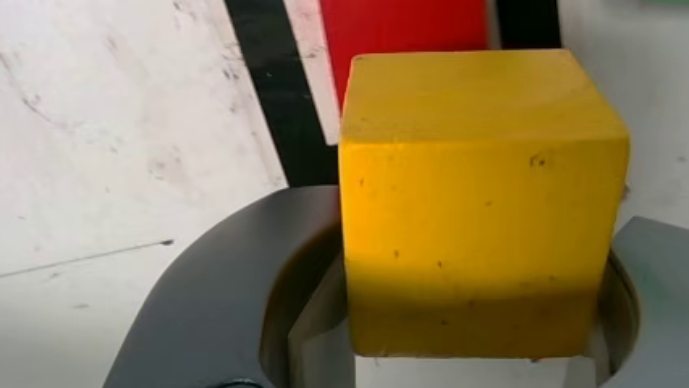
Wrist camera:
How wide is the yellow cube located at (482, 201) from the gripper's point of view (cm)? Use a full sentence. To grasp the yellow cube located at (482, 201), the gripper must open about 3.8 cm.
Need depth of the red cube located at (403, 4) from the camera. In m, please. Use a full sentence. The camera sees the red cube located at (403, 4) at a depth of 0.155 m.
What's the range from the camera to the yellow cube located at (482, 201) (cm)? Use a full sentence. The range from the camera to the yellow cube located at (482, 201) is 8.7 cm.
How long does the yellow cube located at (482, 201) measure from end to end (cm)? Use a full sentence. The estimate for the length of the yellow cube located at (482, 201) is 5.4 cm.
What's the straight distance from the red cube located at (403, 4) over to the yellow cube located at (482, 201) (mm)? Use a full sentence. The distance separating the red cube located at (403, 4) and the yellow cube located at (482, 201) is roughly 89 mm.
